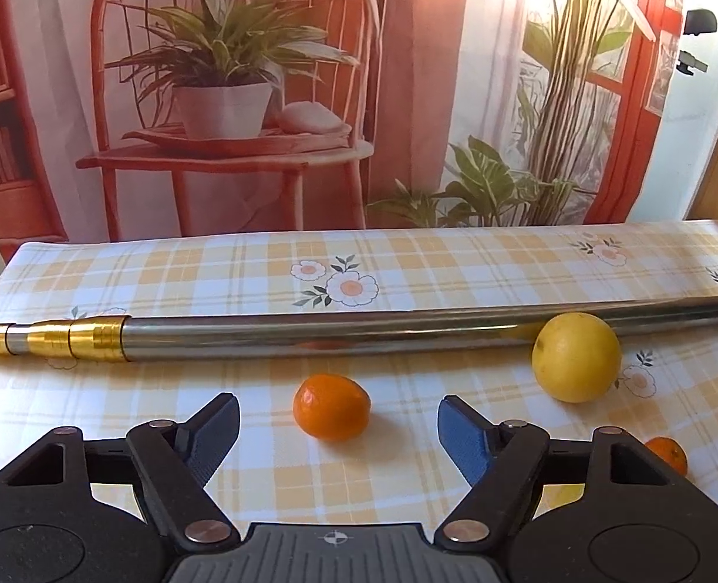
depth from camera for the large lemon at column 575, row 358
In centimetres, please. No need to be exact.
Roughly 23 centimetres from the viewpoint.
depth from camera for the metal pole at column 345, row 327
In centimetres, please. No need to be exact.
Roughly 26 centimetres from the viewpoint.
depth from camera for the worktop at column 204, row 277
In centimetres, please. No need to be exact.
Roughly 33 centimetres from the viewpoint.
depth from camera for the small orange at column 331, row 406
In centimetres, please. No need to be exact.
Roughly 22 centimetres from the viewpoint.
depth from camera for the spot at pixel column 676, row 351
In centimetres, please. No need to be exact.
Roughly 29 centimetres from the viewpoint.
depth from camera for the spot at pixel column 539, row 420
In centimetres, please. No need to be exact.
Roughly 24 centimetres from the viewpoint.
